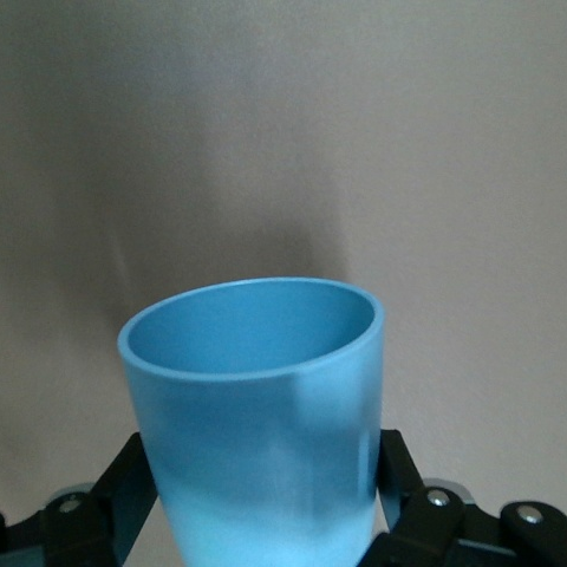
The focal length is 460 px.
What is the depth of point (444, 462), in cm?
21.5
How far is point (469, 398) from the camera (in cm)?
21.3
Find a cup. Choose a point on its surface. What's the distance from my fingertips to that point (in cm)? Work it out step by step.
Where the fingertips would meet: at (268, 451), depth ≈ 16.4 cm
Cup: at (254, 375), depth ≈ 11.3 cm
Ahead = object depth - fingertip depth = 11.3 - 16.4 = -5.1 cm
Right of the fingertips ≈ 0.0 cm
Down from the fingertips ≈ -3.8 cm
Straight-line distance = √(ahead² + right² + down²) = √((-5.1)² + 0.0² + (-3.8)²) = 6.4 cm
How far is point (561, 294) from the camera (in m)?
0.21
